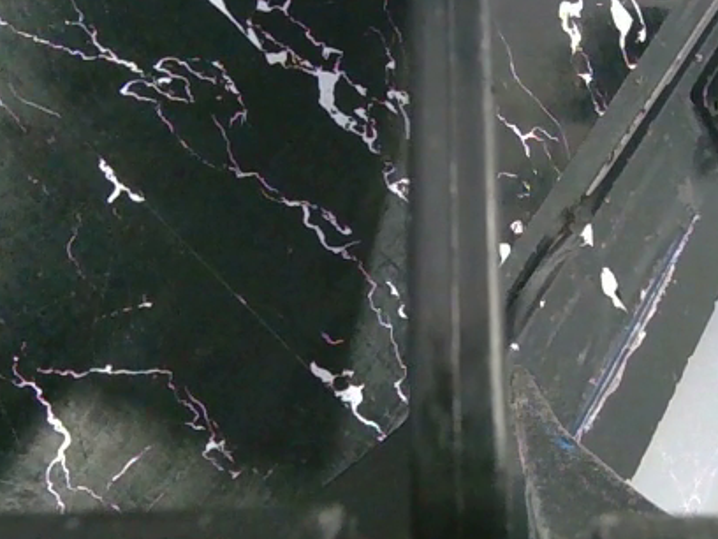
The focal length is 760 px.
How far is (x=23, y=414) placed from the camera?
0.224m

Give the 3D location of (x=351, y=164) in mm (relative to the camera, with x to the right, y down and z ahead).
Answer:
(-2, -38, 285)

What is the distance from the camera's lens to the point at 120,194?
0.783 feet

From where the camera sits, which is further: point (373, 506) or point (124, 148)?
point (124, 148)

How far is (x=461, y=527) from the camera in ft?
0.204

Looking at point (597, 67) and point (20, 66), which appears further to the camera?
point (597, 67)

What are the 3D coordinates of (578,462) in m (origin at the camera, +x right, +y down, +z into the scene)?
(0.027, 0.024, 0.090)

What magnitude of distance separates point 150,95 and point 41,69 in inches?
1.16

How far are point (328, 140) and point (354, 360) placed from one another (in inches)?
3.16

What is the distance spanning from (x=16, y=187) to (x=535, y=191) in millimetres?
209

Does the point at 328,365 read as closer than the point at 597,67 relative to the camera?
Yes

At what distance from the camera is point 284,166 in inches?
10.61

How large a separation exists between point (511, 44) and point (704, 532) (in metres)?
0.325

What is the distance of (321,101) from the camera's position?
27.7 centimetres

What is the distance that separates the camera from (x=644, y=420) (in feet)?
1.285

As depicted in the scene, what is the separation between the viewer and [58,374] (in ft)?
0.752

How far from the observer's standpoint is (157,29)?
24.5 cm
